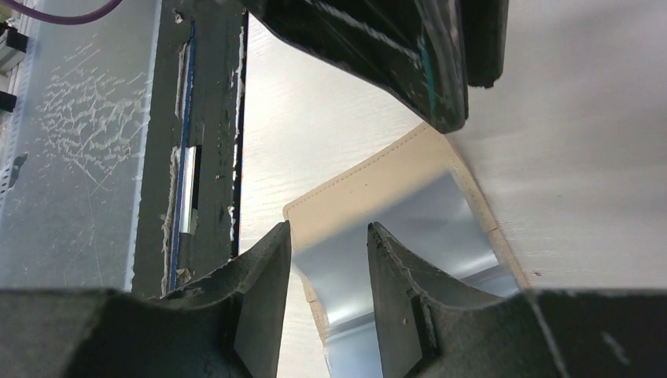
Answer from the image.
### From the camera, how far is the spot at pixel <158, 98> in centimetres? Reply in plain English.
The distance from the camera to the spot at pixel <158, 98> is 31.0 centimetres.

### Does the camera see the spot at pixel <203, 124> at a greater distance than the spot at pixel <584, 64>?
Yes

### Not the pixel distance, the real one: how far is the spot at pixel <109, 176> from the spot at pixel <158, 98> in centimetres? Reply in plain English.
The Euclidean distance from the spot at pixel <109, 176> to the spot at pixel <158, 98> measures 9.5 centimetres.

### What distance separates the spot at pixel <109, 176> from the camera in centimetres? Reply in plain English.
In this image, the depth of the spot at pixel <109, 176> is roughly 33.3 centimetres.

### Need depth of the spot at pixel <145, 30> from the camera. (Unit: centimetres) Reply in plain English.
Along the camera's viewing axis, the spot at pixel <145, 30> is 34.9 centimetres out.

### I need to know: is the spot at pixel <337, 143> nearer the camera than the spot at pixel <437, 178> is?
No

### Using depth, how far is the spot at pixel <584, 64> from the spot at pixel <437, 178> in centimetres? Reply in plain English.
As the crow flies, the spot at pixel <584, 64> to the spot at pixel <437, 178> is 7.7 centimetres.

